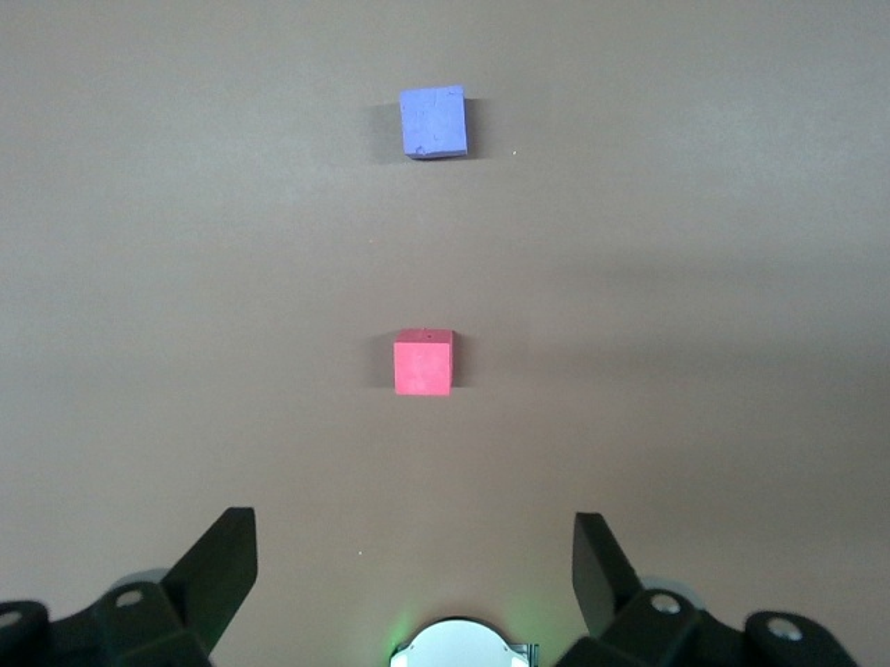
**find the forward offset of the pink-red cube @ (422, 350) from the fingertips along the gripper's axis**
16.2 in

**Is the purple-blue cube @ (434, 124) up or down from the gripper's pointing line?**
up

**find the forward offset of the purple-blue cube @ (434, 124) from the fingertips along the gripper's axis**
14.7 in

